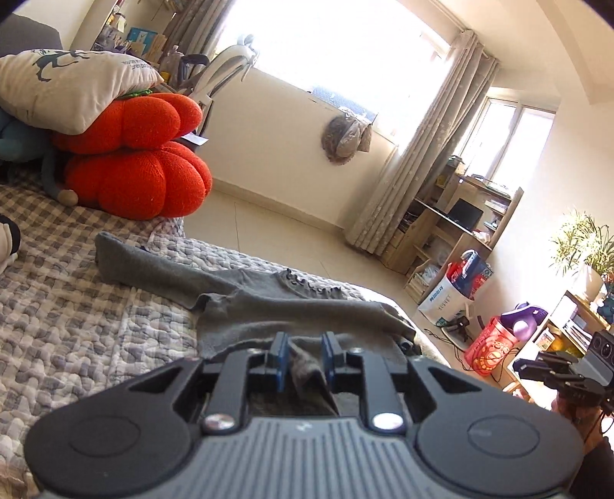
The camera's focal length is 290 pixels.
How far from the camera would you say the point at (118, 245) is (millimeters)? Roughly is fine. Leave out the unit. 310
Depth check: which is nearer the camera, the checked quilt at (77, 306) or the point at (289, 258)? checked quilt at (77, 306)
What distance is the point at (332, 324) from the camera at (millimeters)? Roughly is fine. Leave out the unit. 463
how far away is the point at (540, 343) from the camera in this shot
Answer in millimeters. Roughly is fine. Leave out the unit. 1152
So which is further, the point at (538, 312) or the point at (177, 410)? point at (538, 312)
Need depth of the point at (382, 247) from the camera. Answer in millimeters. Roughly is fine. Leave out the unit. 2596
